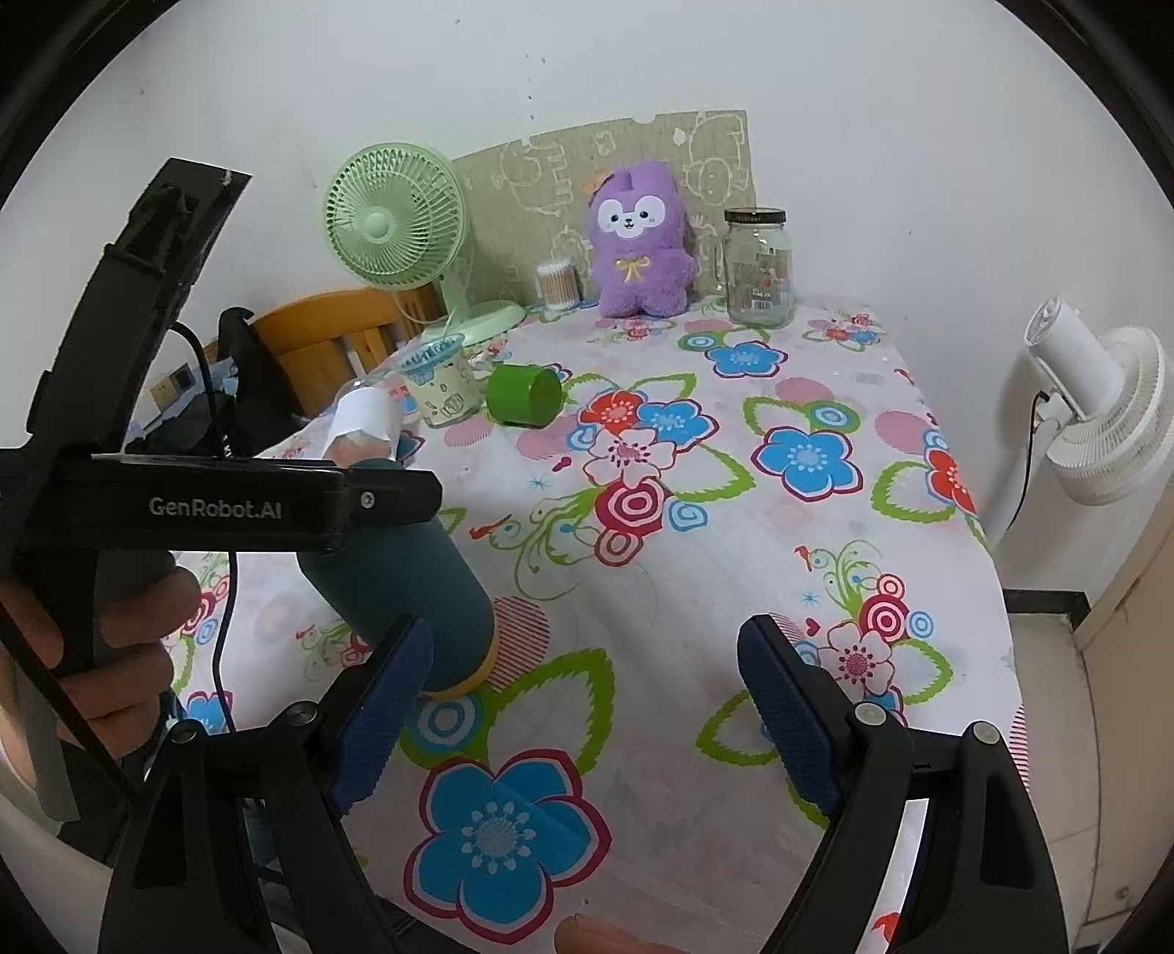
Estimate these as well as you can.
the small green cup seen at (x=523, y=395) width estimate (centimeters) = 6.8
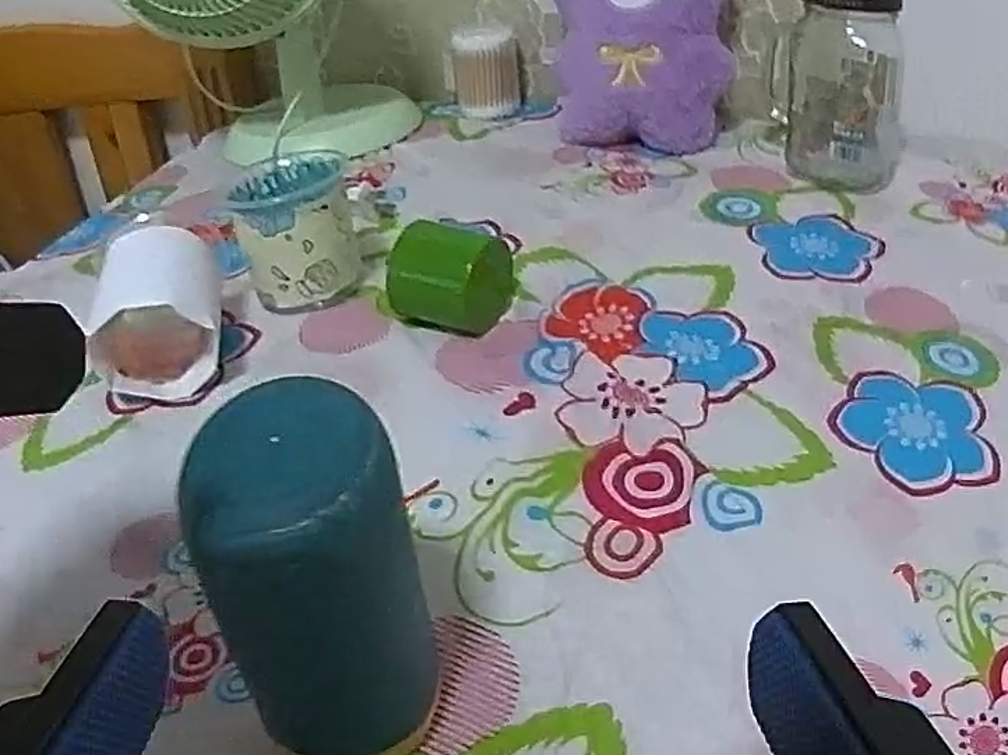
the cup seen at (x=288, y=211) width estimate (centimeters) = 6.4
